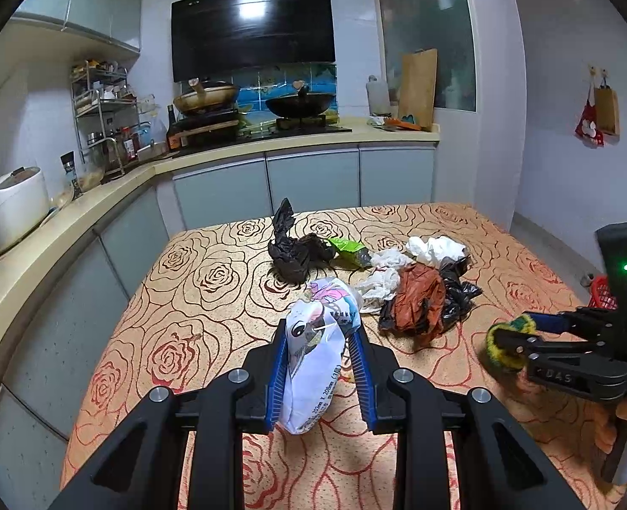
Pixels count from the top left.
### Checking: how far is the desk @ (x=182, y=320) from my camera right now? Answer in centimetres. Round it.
That's 28 cm.

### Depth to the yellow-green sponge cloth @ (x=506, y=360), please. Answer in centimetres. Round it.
It's about 17 cm away.

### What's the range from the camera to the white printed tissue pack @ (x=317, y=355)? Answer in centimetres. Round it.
9 cm from the camera.

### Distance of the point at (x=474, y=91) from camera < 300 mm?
no

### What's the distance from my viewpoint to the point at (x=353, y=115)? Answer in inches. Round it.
Its depth is about 55 in.

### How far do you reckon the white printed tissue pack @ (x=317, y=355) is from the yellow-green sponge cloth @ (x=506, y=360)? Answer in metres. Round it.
The distance is about 0.19 m.

